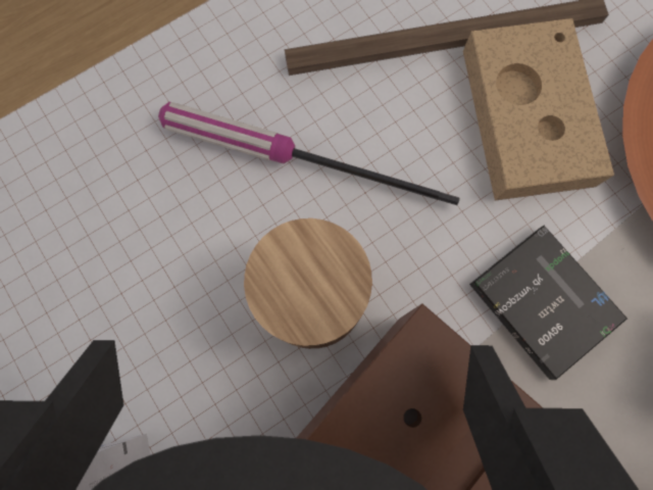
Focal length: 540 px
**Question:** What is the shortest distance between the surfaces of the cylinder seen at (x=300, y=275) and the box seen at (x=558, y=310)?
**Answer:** 2 inches

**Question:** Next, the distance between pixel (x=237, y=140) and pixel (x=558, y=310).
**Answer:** 7 inches

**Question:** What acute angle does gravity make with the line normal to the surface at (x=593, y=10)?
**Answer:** 0 deg

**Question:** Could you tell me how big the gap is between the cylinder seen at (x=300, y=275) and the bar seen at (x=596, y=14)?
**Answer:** 4 inches

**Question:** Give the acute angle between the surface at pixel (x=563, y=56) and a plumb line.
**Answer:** 90 deg

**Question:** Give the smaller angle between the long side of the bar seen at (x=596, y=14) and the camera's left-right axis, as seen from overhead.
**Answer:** 10 deg

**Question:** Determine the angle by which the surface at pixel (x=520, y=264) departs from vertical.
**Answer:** 90 deg

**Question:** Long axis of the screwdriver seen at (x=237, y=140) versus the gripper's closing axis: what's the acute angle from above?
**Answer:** 17 deg

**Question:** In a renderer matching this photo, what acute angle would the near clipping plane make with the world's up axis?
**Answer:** 78 deg

